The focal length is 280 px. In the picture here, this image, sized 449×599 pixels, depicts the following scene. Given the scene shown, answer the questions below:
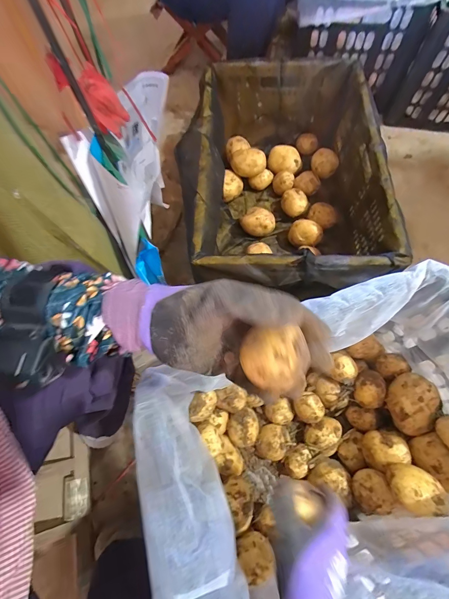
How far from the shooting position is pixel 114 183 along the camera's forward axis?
1.327 feet

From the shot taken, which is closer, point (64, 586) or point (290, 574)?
point (290, 574)

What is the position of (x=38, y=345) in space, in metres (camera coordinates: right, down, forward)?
(-0.140, 0.035, 0.215)

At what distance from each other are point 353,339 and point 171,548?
0.367m

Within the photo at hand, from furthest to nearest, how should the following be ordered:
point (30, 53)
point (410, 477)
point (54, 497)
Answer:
point (54, 497) → point (30, 53) → point (410, 477)

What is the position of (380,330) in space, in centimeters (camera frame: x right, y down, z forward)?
(32.0, 6.4, 58.2)

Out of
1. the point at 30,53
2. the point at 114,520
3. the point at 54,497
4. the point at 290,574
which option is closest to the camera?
the point at 290,574

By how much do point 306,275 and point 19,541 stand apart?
514 mm

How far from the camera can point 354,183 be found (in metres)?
0.705

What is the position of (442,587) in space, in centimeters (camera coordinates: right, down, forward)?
(22.7, 29.9, 29.6)

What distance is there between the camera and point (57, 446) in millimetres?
597

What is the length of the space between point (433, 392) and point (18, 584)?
0.604 m

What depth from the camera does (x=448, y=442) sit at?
0.447 meters

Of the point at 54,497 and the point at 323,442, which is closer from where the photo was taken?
the point at 323,442

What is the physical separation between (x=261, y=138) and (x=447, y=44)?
0.504 m

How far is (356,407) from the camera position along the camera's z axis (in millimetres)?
570

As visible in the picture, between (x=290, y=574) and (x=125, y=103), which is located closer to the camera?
(x=290, y=574)

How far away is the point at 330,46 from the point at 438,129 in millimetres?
427

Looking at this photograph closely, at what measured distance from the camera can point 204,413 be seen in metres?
0.515

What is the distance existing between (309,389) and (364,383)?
0.101 meters

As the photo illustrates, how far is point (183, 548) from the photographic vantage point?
0.983 feet

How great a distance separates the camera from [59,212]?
1.261ft

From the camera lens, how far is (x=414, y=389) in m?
0.492
